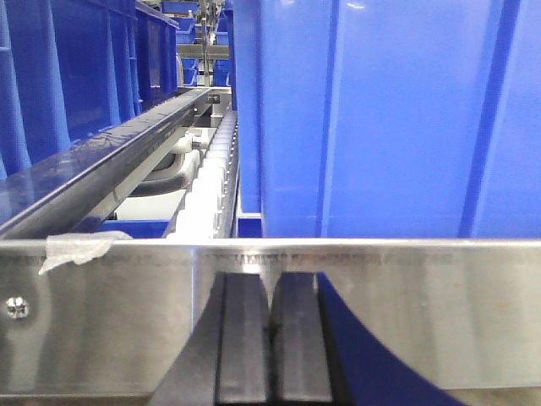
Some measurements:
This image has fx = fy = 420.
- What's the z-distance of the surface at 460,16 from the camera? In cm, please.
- 17.8 cm.
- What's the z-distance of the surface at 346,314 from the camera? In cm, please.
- 9.3 cm.
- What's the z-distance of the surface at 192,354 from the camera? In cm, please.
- 7.9 cm.
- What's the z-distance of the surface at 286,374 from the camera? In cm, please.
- 7.9 cm.
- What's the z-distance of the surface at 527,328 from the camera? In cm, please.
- 18.8 cm.
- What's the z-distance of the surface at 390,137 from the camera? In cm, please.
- 19.7 cm.
